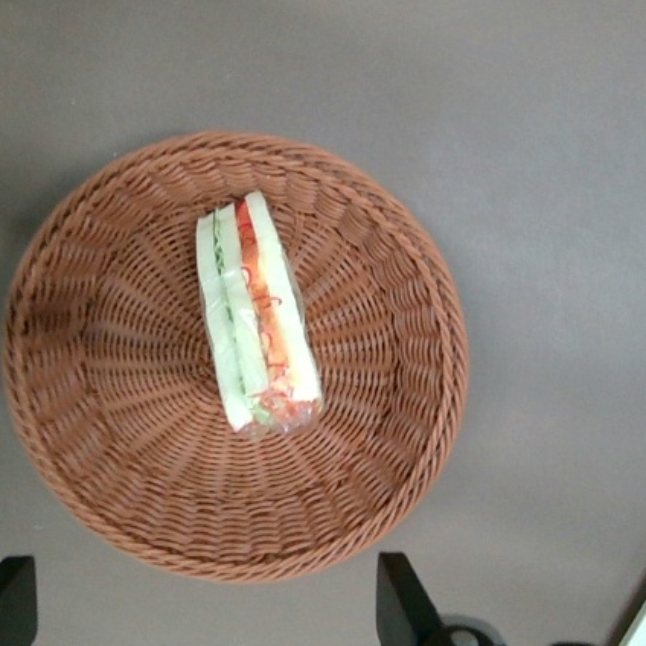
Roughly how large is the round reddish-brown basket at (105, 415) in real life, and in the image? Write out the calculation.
Actual span ~ 29.1 cm
Edge pixels: (3, 357), (466, 357)
Span in pixels = 466 - 3 = 463 px
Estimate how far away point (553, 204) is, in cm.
39.7
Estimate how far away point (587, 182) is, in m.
0.393
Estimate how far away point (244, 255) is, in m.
0.336
